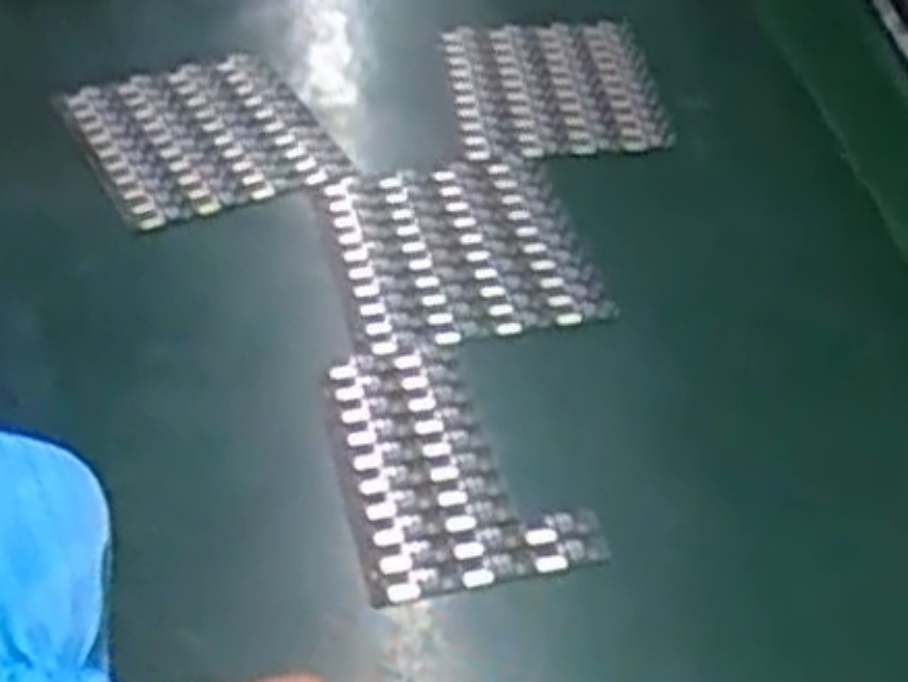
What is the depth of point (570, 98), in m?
0.622
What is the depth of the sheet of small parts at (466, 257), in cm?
52.8
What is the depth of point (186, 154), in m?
0.573
